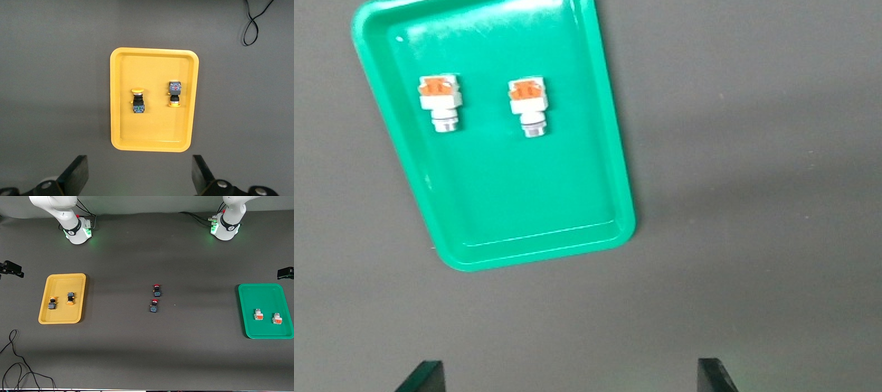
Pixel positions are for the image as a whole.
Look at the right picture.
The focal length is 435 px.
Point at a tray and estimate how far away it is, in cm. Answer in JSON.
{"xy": [541, 191], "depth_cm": 55.8}
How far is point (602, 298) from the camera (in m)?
0.623
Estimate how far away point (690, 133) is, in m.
0.521
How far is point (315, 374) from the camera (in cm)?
70.8
